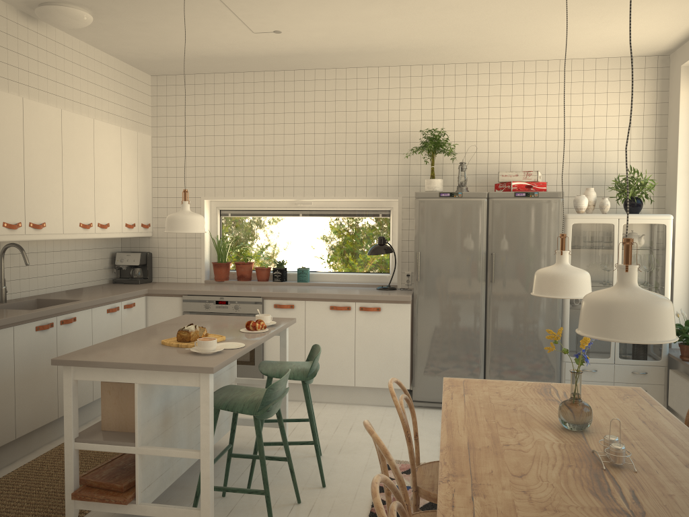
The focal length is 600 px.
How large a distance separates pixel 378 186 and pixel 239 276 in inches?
61.1

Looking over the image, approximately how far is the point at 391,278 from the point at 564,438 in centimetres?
322

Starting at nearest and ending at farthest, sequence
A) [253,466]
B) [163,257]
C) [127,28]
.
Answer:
[253,466] < [127,28] < [163,257]

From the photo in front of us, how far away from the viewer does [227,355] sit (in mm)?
2844

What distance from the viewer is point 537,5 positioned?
3.80 m

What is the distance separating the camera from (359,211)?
5566 mm

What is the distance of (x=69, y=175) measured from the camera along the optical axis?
4478 mm

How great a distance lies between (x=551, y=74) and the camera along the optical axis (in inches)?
199

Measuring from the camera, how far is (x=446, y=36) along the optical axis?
4447 mm

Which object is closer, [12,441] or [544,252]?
[12,441]

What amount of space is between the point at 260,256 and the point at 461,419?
3.76 metres

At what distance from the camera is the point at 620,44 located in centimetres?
461

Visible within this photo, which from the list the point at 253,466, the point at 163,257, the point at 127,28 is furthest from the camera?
the point at 163,257

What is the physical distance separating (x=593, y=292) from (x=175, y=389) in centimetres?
230

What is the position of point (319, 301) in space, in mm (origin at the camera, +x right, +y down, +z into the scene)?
(-208, 394, 4918)

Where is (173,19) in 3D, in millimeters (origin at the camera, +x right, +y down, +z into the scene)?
(-1179, -1619, 4126)

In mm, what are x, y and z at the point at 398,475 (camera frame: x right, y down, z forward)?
(167, 682, 1838)

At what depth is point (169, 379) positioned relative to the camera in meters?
2.70

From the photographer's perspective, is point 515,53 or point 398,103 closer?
point 515,53

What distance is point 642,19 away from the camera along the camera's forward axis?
4.05 metres

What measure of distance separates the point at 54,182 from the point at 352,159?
244 cm

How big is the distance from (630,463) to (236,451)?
2717 mm

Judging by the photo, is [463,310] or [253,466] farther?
[463,310]
